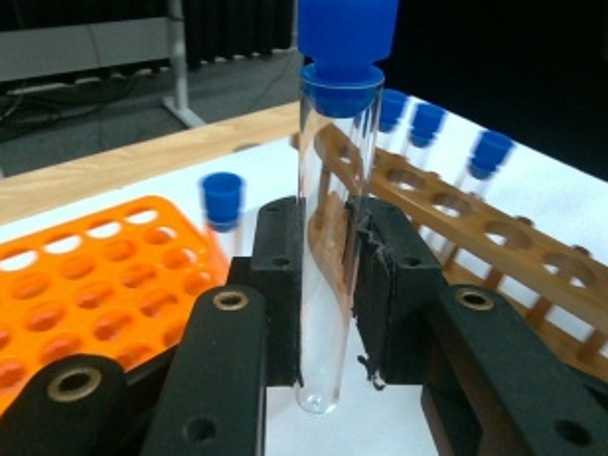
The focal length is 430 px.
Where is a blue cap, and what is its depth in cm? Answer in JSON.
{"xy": [220, 184], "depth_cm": 16.2}
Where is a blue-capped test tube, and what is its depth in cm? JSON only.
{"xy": [429, 115], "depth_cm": 21.7}
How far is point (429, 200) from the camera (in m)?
0.23
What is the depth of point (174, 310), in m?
0.20
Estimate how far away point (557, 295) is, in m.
0.18
